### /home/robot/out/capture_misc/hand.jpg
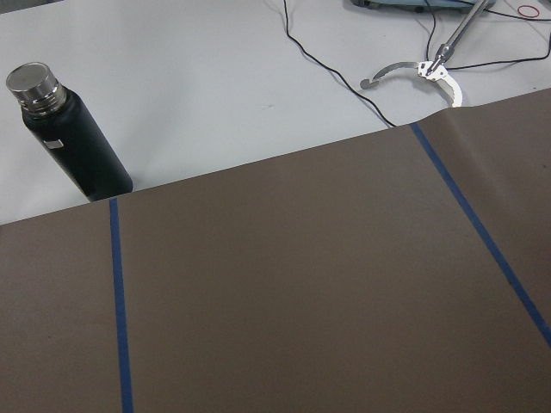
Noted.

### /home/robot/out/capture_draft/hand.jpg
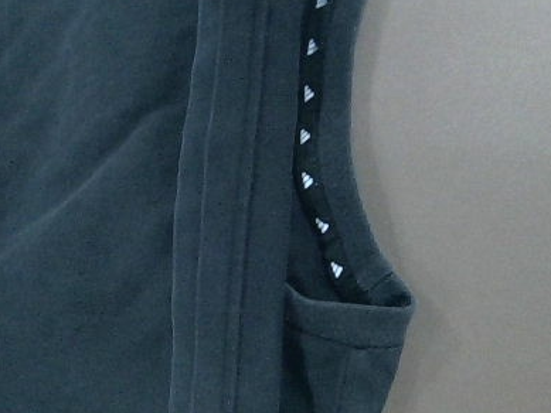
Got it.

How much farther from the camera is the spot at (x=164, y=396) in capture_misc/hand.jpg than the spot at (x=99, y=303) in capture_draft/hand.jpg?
9.9 centimeters.
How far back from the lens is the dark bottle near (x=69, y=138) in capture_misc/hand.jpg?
Roughly 49.8 centimeters.
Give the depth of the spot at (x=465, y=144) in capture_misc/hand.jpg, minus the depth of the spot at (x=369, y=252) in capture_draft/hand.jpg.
25.6 centimeters.
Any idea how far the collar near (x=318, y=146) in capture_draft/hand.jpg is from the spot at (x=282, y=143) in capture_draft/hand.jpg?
Roughly 1.5 centimeters.
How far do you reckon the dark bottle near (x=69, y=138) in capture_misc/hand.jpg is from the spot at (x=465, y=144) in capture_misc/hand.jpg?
Roughly 49.9 centimeters.
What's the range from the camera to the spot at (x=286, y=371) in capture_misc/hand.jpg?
Roughly 38.2 centimeters.
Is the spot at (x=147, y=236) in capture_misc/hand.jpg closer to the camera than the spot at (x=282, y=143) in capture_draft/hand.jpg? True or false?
False.
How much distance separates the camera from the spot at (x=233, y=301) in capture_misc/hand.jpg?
Roughly 42.1 centimeters.
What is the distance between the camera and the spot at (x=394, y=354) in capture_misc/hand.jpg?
Roughly 38.5 centimeters.
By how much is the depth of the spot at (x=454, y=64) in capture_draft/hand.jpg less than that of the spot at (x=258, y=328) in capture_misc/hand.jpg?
14.0 centimeters.
